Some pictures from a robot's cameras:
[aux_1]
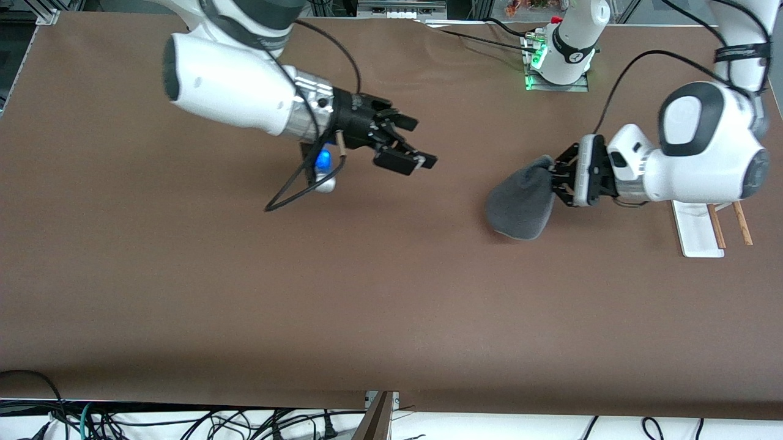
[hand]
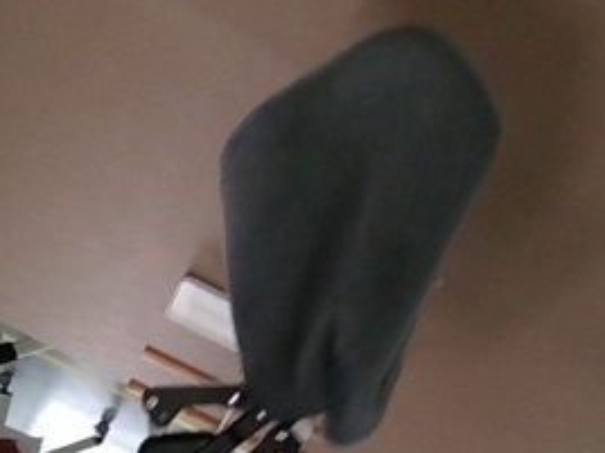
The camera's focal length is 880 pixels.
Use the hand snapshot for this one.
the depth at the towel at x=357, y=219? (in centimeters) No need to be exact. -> Its depth is about 57 cm.
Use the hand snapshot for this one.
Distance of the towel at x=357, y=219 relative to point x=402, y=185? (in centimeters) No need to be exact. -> They're about 4 cm apart.
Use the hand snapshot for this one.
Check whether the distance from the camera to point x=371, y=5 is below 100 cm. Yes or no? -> yes
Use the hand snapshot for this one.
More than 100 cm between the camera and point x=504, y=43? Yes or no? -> no
